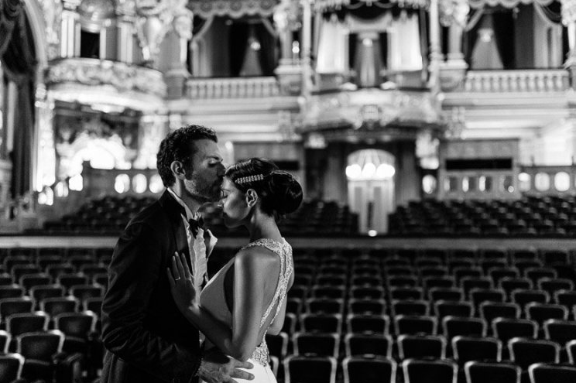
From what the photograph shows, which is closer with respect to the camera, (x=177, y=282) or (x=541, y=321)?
(x=177, y=282)

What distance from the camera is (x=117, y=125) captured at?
15.3 metres

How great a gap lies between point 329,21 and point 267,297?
13374mm

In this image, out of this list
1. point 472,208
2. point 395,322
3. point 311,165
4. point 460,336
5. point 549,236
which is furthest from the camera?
point 311,165

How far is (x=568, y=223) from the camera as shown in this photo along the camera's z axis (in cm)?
964

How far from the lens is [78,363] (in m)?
3.64

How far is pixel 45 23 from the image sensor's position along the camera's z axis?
13150 millimetres

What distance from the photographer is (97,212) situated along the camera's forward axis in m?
11.4

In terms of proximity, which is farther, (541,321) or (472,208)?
(472,208)

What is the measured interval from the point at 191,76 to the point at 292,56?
2.66 meters

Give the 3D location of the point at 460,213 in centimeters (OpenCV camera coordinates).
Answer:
(305, 40, 1065)

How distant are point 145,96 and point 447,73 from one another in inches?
282

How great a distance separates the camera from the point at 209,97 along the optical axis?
1517cm

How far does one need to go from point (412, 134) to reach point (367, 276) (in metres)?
7.32

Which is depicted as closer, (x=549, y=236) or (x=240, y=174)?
(x=240, y=174)

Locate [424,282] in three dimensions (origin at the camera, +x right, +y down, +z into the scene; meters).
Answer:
(1.46, 0.98, 6.45)

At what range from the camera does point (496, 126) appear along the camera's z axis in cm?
1506

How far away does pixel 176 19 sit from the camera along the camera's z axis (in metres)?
15.4

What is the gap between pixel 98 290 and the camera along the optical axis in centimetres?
589

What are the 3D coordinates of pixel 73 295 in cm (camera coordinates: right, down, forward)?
(-206, 100, 579)

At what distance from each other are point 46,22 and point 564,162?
12.8m

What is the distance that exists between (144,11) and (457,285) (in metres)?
11.5

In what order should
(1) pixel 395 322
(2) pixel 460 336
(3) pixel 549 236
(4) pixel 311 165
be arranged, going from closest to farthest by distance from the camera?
(2) pixel 460 336, (1) pixel 395 322, (3) pixel 549 236, (4) pixel 311 165
